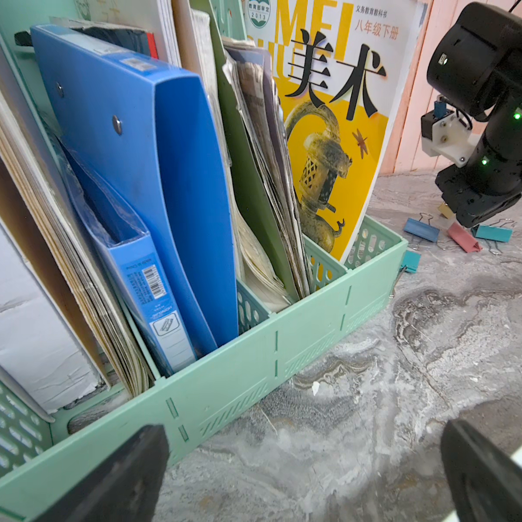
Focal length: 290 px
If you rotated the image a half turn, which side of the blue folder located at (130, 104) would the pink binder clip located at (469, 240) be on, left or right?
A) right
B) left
B) left
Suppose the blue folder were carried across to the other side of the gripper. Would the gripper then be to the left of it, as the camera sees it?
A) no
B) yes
B) yes
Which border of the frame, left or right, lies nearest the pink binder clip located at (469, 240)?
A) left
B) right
B) right
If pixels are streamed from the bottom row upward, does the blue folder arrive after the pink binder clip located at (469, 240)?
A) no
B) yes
B) yes
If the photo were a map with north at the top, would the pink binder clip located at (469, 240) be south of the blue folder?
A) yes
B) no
A) yes
